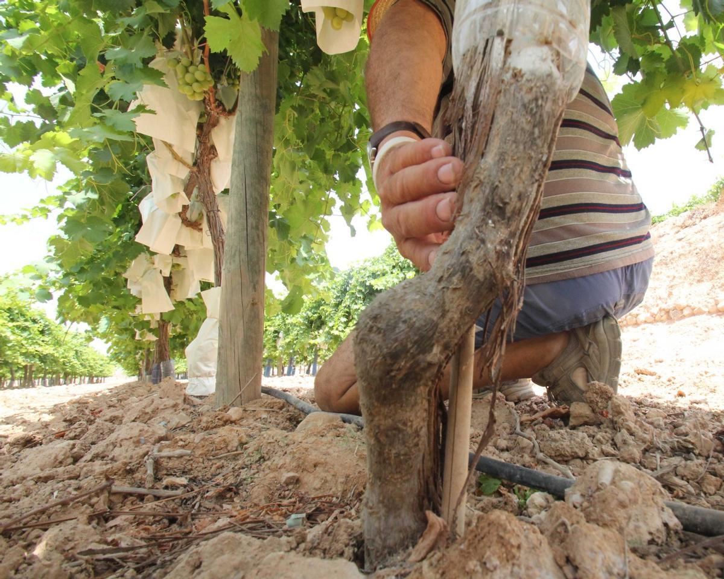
How wide is the athletic sneaker at (584, 362), so I know how far to open the claw? No need to be exact.
=> 0.09 m
Find the distance between the white wristband at (386, 149) and the athletic sneaker at (584, 362). No need to be exact.
=> 0.41 m
